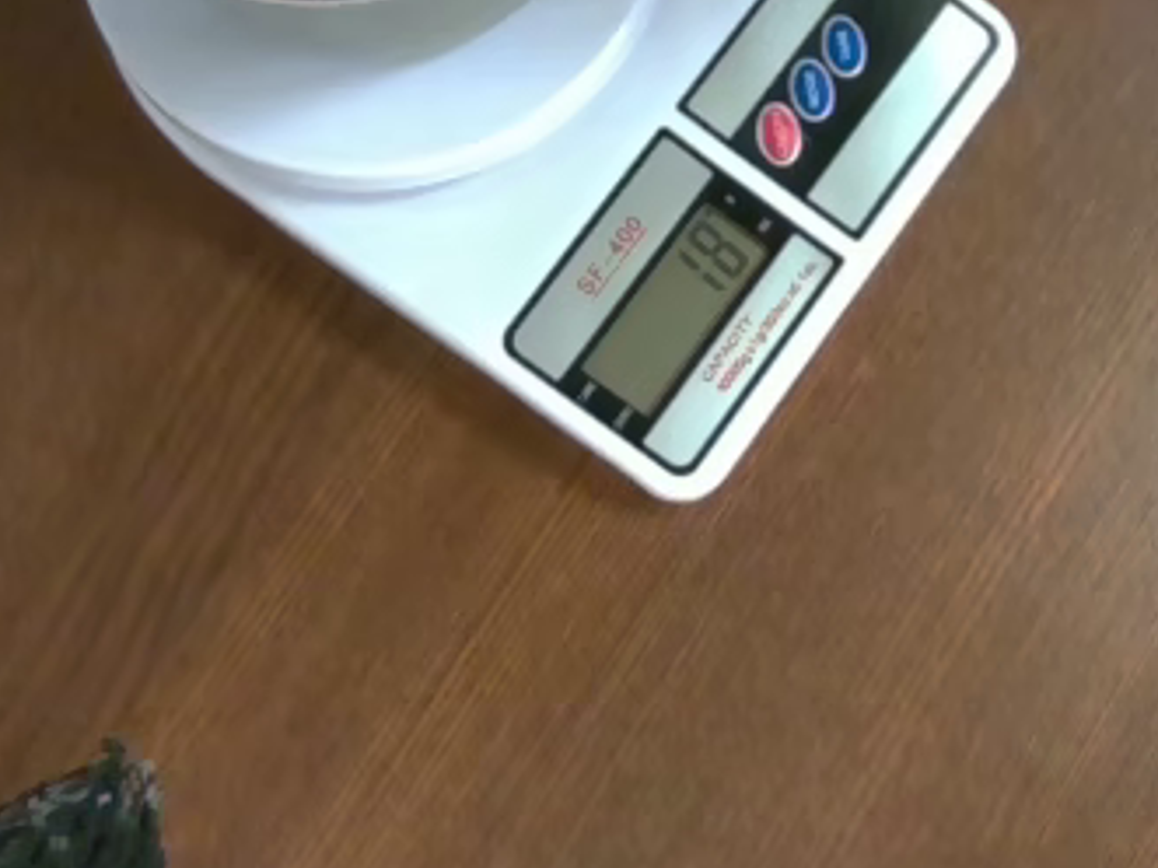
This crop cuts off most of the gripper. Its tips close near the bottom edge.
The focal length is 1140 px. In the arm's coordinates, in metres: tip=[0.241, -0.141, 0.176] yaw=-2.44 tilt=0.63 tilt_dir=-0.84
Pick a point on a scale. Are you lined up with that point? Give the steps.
Scale: at (613, 180)
Spot straight below the gripper: (718, 710)
Offset right in the picture ≈ -0.026 m
Offset up in the picture ≈ 0.128 m
Picture right, in the arm's axes = (cos(yaw), sin(yaw)) = (cos(-2.44), sin(-2.44)) = (-0.764, -0.645)
Picture up, in the arm's axes = (-sin(yaw), cos(yaw)) = (0.645, -0.764)
Move = offset right × picture right + offset up × picture up = -0.026 × (-0.764, -0.645) + 0.128 × (0.645, -0.764) = (0.102, -0.081) m
Goal = tip + move = (0.241, -0.141) + (0.102, -0.081) = (0.343, -0.222) m
Length of the move = √(0.102² + (-0.081)²) = 0.130 m
Lined up (within 0.02 m)? 0.130 ≥ 0.02, so no
